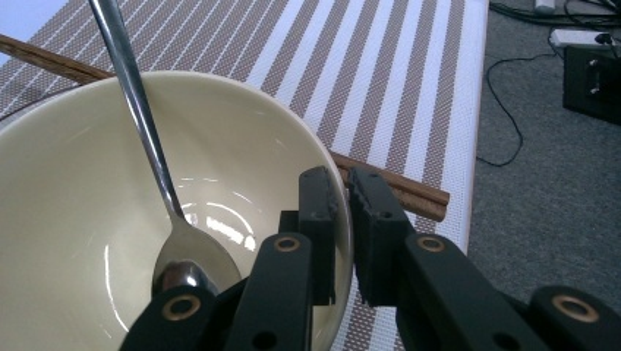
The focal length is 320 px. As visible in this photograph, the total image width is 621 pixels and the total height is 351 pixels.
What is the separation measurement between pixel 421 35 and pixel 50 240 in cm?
25.3

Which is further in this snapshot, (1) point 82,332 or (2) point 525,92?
(2) point 525,92

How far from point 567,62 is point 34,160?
58.39 inches

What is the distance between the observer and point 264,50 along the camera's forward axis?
22.4cm

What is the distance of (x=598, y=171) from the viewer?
0.949 m

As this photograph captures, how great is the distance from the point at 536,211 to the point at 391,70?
2.928 feet

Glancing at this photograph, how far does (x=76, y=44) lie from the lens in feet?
0.712

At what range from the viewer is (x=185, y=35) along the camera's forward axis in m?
0.226

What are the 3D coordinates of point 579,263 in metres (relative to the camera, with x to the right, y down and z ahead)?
(0.705, 0.234, 0.825)

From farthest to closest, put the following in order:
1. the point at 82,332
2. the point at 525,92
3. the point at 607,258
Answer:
the point at 525,92, the point at 607,258, the point at 82,332

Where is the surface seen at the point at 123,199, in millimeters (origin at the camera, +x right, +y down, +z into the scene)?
(-77, 10, 131)

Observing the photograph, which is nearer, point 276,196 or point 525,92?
point 276,196

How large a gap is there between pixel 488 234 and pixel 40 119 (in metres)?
0.953

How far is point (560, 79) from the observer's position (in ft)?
3.618

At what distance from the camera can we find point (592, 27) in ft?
4.001

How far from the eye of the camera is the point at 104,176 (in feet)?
0.393

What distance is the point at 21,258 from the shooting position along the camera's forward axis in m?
0.096
